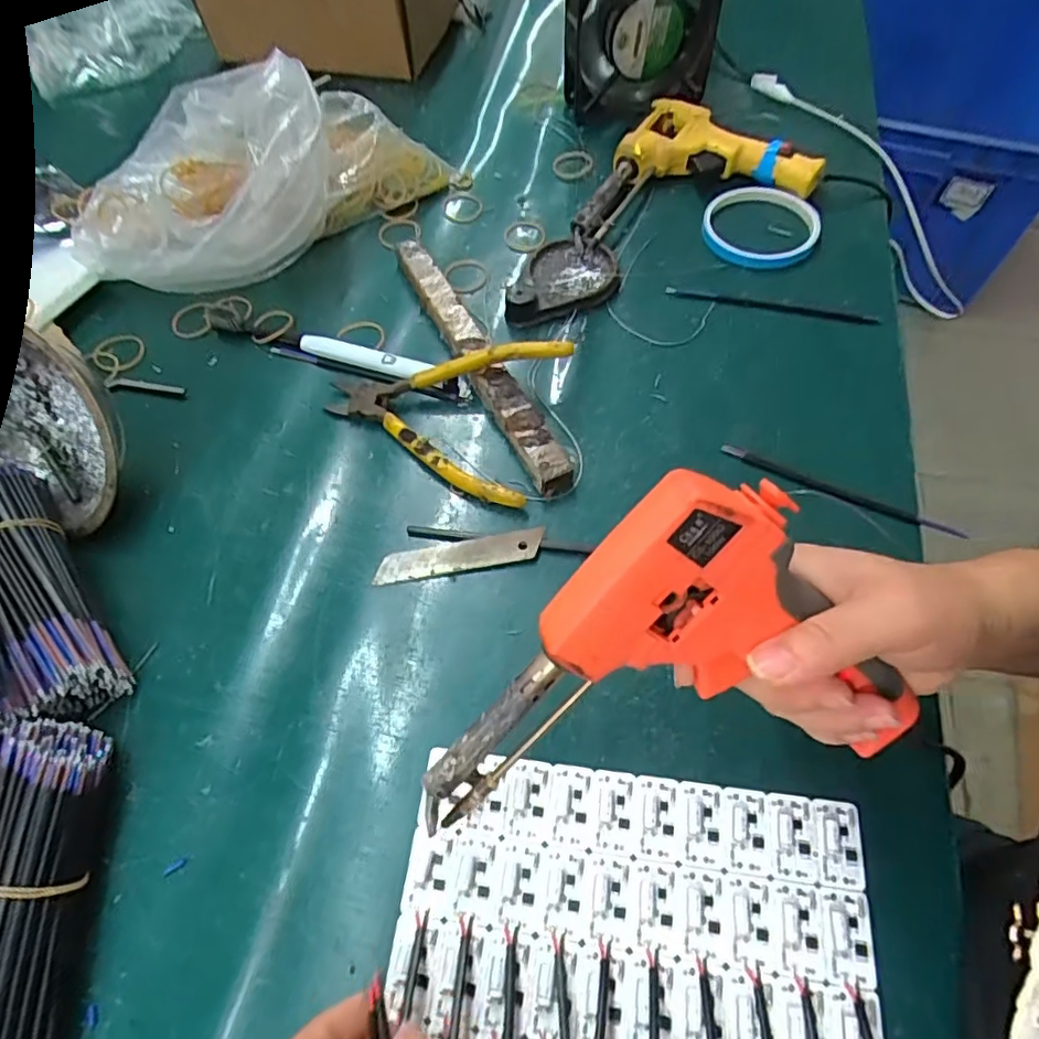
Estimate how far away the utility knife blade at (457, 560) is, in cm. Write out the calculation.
Opposite edges: (376, 571), (542, 543)
True size ~ 9.4 cm
Apparent size = sqrt((542 - 376)**2 + (571 - 543)**2) = 168 px
Focal length ~ 650 px
Distance = focal length * true size / apparent size = 650 * 9.4 / 168 = 36.4 cm
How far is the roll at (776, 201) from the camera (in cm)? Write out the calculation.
Opposite edges: (701, 228), (821, 228)
True size ~ 9.2 cm
Apparent size = 821 - 701 = 120 px
Distance = focal length * true size / apparent size = 650 * 9.2 / 120 = 49.8 cm
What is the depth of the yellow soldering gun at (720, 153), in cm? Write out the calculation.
Opposite edges: (573, 220), (826, 164)
True size ~ 20.6 cm
Apparent size = sqrt((826 - 573)**2 + (220 - 164)**2) = 259 px
Distance = focal length * true size / apparent size = 650 * 20.6 / 259 = 51.7 cm
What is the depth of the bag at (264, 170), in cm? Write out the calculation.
Opposite edges: (74, 256), (376, 106)
True size ~ 23.7 cm
Apparent size = sqrt((376 - 74)**2 + (256 - 106)**2) = 337 px
Distance = focal length * true size / apparent size = 650 * 23.7 / 337 = 45.7 cm
